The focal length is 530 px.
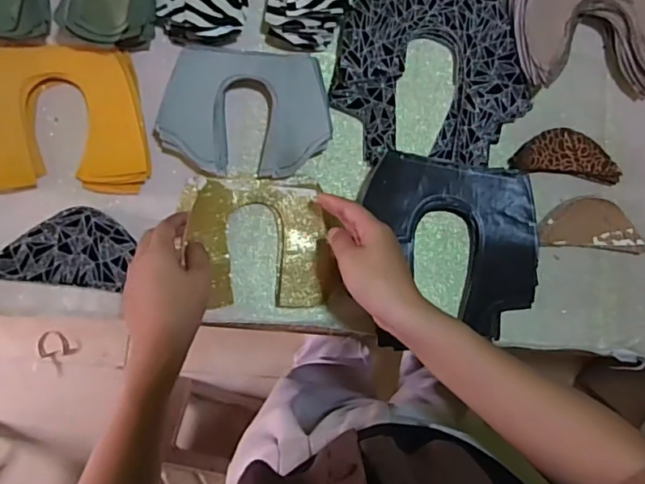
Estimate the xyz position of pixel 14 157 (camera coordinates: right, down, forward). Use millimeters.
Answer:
(-278, -79, 505)

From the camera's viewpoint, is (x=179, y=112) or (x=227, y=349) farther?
(x=227, y=349)

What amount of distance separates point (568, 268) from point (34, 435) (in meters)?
1.15

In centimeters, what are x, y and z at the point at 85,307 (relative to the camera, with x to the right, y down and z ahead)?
(-22.0, 6.0, 52.5)

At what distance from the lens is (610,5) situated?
522mm

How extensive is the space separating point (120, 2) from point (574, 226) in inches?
19.42

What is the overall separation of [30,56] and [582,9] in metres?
0.55

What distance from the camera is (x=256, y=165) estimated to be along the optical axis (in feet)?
1.78

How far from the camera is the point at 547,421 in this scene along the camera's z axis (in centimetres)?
37.5

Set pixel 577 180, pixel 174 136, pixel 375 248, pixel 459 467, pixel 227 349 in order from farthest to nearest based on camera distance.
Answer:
pixel 227 349 → pixel 577 180 → pixel 174 136 → pixel 375 248 → pixel 459 467

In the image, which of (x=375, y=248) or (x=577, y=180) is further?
(x=577, y=180)

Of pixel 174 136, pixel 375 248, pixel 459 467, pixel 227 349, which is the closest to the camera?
pixel 459 467

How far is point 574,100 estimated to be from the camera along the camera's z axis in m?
0.56

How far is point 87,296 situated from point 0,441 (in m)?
0.86

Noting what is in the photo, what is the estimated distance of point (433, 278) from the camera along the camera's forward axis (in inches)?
21.56

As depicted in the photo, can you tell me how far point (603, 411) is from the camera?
37.2cm

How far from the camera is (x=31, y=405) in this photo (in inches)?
47.08

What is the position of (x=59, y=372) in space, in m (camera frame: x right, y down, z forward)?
(-0.555, 0.275, 1.204)

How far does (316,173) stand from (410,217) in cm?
10.7

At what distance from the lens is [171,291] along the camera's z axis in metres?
0.43

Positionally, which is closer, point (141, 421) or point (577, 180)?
point (141, 421)

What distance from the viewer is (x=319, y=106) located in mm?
512

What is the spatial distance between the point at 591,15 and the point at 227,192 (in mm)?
429
